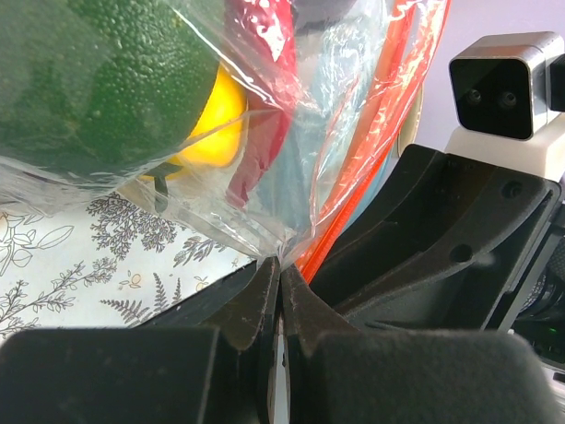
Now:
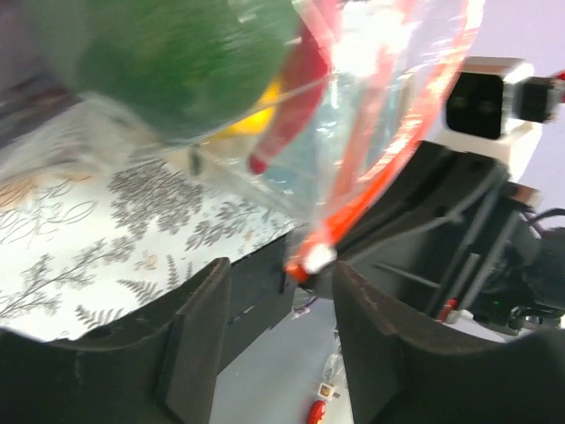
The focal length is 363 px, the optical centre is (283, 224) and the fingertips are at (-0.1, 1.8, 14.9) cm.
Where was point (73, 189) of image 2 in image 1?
[47, 215]
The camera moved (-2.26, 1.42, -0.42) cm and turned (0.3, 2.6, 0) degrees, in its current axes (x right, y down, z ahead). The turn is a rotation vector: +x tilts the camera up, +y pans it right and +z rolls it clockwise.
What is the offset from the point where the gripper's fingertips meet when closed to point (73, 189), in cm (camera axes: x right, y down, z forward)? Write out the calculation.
Same point in image 1: (47, 215)
Lens distortion: small
Without the rotation = (47, 215) rotated by (-0.3, -2.6, 0) degrees = (23, 217)
Parallax in x = 23 - 73 = -50 px
Pixels from centre = 23 - 283 = -260 px
Depth = (focal length × move right - pixels from centre × move ahead) / parallax = (363 × (-2.26) - (-260) × (-0.42)) / (-50) = (-820.38 - 109.2) / (-50) = -929.58 / (-50) = 18.6 cm
Right of the camera = (x - centre x) × depth / focal length = (73 - 283) × 18.6 / 363 = -10.8 cm
Down from the camera = (y - centre y) × depth / focal length = (189 - 224) × 18.6 / 363 = -1.8 cm
Offset = (right, down, depth) - fingertips = (-10.8, -1.8, 18.6) - (-0.1, 1.8, 14.9) = (-10.7, -3.6, 3.7) cm
Would the fingertips close on that exact spot? no
